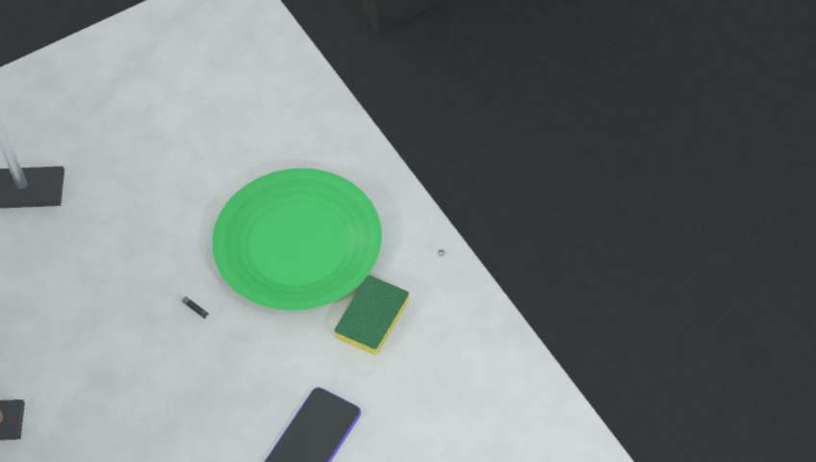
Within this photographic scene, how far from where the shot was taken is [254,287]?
226.3 cm

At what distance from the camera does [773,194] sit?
3.256 metres

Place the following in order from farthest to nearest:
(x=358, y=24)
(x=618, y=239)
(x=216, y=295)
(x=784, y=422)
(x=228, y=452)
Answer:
(x=358, y=24), (x=618, y=239), (x=784, y=422), (x=216, y=295), (x=228, y=452)

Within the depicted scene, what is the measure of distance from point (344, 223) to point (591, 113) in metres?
1.187

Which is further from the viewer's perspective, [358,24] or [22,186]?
[358,24]

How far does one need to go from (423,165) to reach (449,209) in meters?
0.125

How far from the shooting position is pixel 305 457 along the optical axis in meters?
2.120

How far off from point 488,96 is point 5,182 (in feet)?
4.325

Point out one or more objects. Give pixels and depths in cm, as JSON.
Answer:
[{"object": "plate", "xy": [296, 239], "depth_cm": 231.8}]

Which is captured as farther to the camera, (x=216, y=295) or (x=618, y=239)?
(x=618, y=239)

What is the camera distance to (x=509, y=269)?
124.98 inches

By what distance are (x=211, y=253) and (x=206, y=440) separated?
11.86 inches

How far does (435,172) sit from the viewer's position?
3309 millimetres

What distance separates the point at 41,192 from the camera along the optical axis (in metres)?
2.362

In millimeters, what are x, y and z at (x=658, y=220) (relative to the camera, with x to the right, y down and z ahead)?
(512, -21, 3228)

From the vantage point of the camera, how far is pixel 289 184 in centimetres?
236.0

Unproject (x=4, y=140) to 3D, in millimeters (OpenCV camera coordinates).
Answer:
(-578, -130, 2266)

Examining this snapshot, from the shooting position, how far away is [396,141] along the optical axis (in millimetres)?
3357
